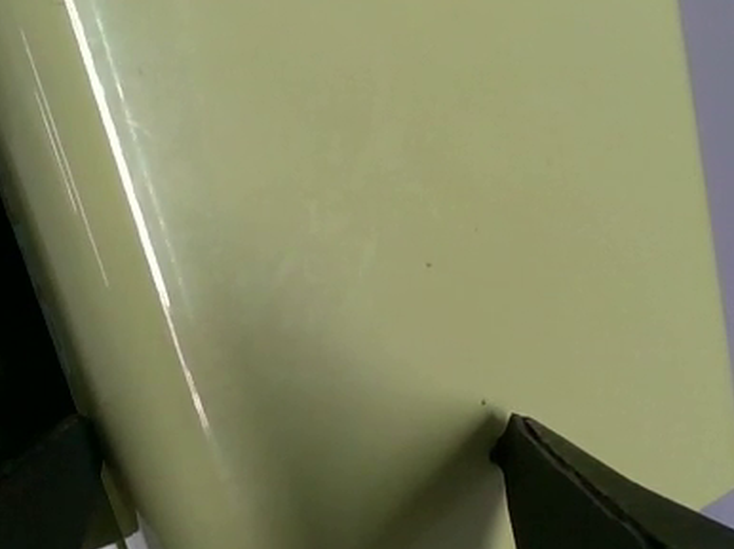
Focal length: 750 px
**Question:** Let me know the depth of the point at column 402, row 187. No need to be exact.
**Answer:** Approx. 13 cm.

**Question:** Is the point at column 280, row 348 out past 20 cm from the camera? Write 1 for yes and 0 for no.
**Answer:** 0

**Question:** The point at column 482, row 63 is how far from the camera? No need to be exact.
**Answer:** Approx. 14 cm.

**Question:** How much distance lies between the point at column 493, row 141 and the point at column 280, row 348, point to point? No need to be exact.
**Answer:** Approx. 6 cm.

